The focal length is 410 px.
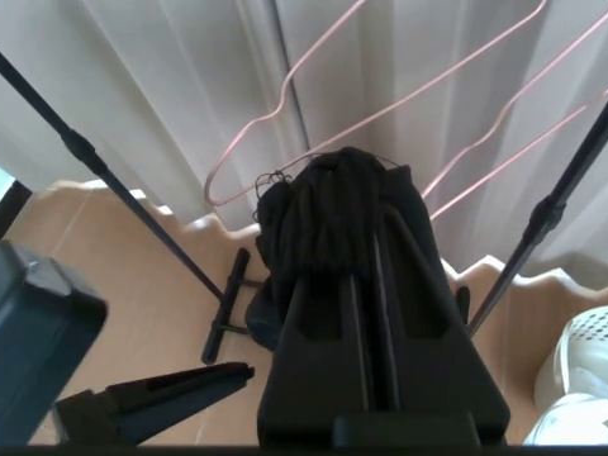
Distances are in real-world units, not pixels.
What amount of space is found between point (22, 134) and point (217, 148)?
74.9 cm

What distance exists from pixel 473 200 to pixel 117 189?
2.642 feet

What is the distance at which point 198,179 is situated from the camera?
1.314 meters

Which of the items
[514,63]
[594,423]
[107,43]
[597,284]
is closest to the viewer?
[514,63]

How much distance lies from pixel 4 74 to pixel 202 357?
38.65 inches

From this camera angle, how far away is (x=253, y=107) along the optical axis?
925 millimetres

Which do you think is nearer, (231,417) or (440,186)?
(440,186)

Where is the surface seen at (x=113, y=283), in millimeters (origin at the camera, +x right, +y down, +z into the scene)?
(-695, 202, 1550)

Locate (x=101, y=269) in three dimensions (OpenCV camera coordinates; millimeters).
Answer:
(-756, 154, 1591)

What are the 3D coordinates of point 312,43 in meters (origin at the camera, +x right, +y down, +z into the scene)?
(0.015, -0.311, 0.697)

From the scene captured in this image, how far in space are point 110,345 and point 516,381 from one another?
4.234 feet

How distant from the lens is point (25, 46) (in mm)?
931

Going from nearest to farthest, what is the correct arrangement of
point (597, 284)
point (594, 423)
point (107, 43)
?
point (594, 423)
point (107, 43)
point (597, 284)

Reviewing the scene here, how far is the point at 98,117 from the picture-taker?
110.4 cm

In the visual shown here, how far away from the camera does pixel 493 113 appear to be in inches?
29.92

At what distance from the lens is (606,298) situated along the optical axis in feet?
3.995

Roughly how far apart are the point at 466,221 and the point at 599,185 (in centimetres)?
33.4

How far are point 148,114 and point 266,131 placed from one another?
33.7 cm

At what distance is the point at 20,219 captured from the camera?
5.852ft

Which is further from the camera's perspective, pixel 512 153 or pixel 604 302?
pixel 604 302

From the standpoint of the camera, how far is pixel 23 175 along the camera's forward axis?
1.679 m

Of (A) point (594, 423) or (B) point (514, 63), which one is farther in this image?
(A) point (594, 423)

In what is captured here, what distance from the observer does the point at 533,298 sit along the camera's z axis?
125.7 cm
